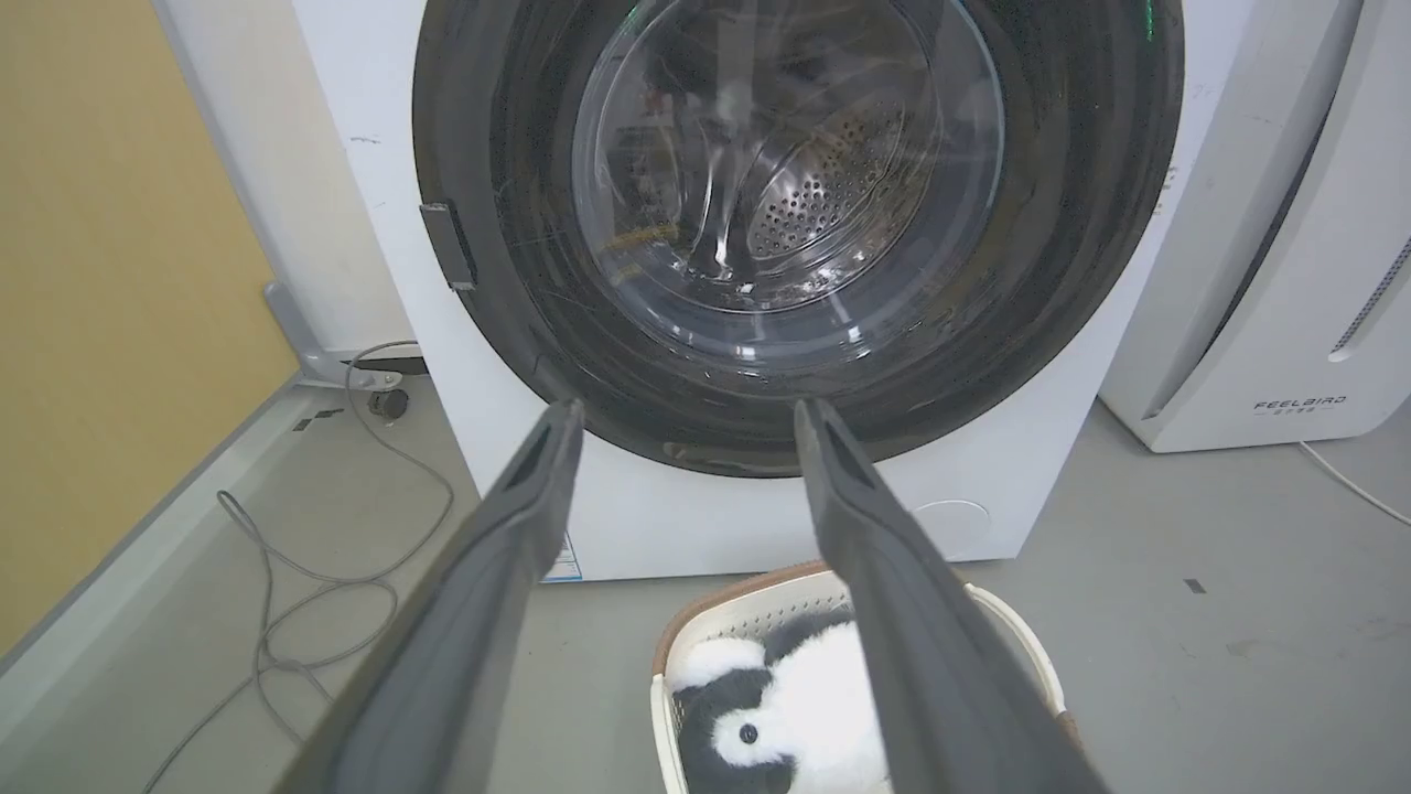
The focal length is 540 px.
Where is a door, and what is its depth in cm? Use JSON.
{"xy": [507, 222], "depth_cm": 37.0}
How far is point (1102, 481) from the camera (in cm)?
76.0
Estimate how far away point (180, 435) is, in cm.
77.8
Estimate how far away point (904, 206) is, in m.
0.433
